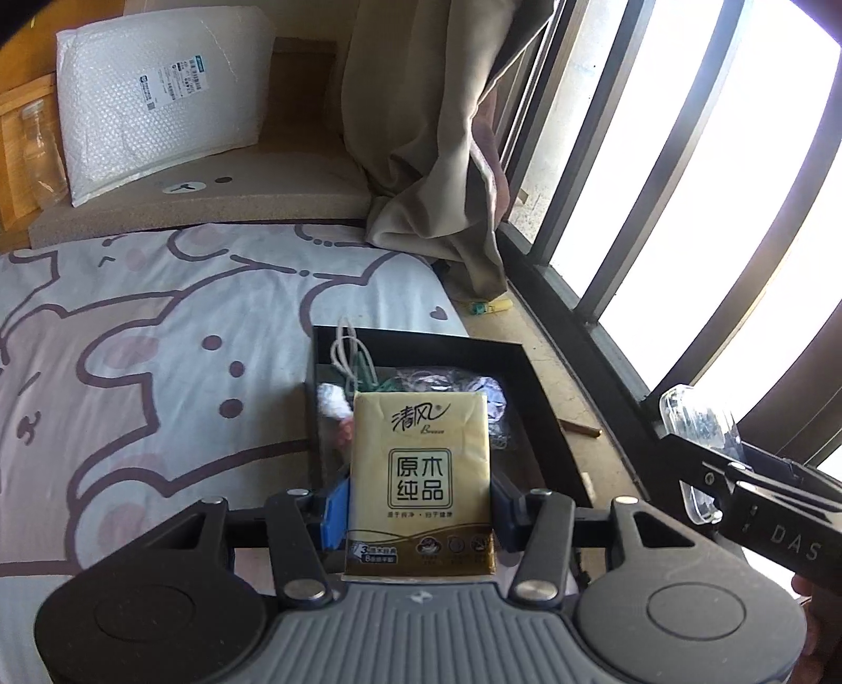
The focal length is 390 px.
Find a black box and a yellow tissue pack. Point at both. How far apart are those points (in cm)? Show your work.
Black box: at (504, 362), depth ≈ 37.7 cm
Yellow tissue pack: at (419, 514), depth ≈ 12.7 cm
Offset across the image ≈ 10.5 cm
Depth offset = 37.7 - 12.7 = 25.0 cm
Distance = sqrt(offset across the image^2 + depth offset^2) = sqrt(10.5^2 + 25.0^2) = 27.1 cm
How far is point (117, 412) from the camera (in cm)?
26.5
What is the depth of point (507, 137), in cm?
52.4
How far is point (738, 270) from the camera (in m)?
0.265
